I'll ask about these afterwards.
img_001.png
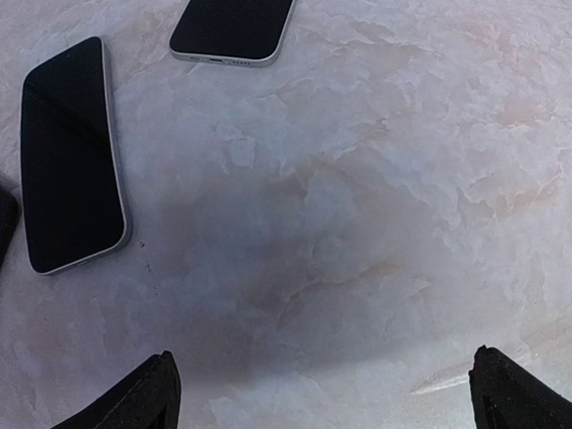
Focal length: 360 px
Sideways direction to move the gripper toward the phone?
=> Left
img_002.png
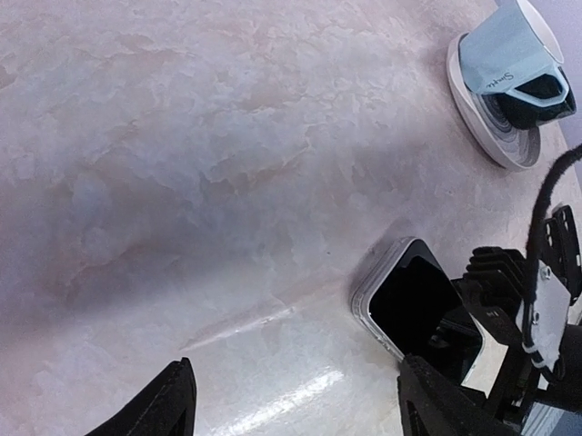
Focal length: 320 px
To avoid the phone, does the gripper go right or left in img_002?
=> Left
